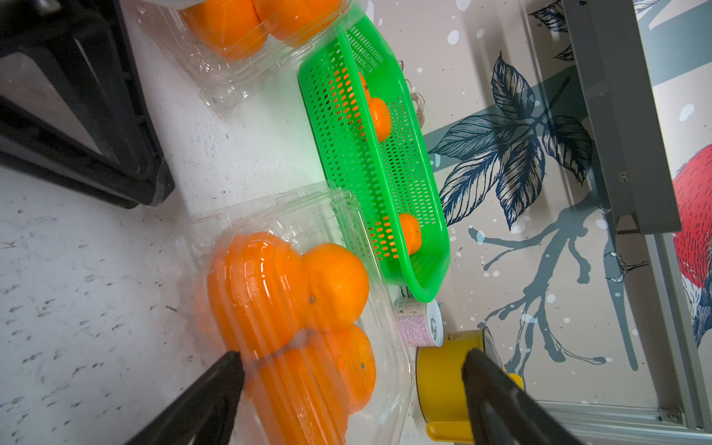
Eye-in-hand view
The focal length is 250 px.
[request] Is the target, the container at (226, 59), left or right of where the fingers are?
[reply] Left, that's it.
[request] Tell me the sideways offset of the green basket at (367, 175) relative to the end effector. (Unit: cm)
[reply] Close to 1.4 cm right.
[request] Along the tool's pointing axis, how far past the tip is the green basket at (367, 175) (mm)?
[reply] Around 231 mm forward.
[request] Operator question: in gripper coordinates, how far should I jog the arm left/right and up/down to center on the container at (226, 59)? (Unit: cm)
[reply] It's 10.7 cm left and 10.6 cm up in the gripper's frame.
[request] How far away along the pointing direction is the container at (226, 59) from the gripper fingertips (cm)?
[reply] 17.3 cm in the pointing direction.
